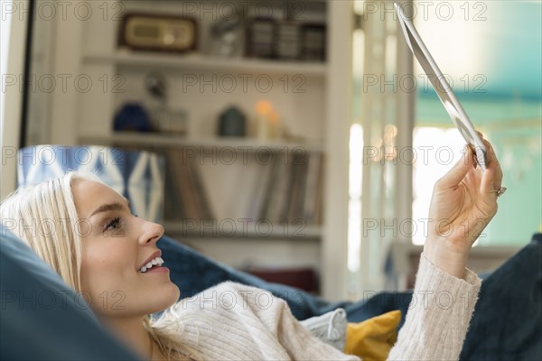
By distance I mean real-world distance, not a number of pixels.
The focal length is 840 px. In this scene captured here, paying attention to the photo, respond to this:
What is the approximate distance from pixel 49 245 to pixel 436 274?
1.82ft

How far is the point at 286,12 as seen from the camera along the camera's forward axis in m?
4.01

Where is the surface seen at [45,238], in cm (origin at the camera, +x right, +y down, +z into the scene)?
(-31, 8, 114)

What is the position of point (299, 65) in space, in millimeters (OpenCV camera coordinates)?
(130, -526, 3826)

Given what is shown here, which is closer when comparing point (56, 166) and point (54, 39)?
point (56, 166)

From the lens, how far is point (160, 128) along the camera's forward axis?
3809 millimetres

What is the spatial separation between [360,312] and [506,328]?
28cm

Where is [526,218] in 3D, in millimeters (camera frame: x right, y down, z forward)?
(1003, 151, 3291)

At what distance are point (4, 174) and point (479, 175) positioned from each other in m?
1.39

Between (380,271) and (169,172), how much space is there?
40.8 inches

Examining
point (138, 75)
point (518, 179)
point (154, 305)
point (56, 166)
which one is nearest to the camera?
point (154, 305)

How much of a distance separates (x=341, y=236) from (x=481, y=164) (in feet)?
8.62

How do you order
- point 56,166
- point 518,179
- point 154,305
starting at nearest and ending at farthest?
point 154,305 < point 56,166 < point 518,179

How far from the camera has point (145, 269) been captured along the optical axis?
1.22 m

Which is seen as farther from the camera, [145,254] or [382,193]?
[382,193]

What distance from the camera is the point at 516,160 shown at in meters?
3.30

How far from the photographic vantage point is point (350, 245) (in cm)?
405

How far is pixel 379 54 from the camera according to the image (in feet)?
12.8

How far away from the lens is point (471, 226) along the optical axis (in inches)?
46.8

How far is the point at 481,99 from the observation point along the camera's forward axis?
11.5 feet

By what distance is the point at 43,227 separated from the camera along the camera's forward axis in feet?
3.81

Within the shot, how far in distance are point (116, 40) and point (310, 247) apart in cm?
131

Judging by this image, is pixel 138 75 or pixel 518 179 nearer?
pixel 518 179
